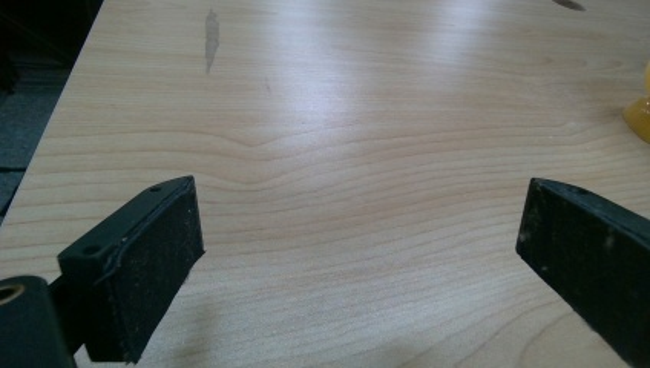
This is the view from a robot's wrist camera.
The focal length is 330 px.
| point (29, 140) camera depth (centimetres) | 101.7 |
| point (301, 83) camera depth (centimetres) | 23.0 |
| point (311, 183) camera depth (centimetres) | 17.1 |
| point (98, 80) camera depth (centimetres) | 19.8 |
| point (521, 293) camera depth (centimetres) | 14.7 |
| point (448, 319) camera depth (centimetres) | 13.4 |
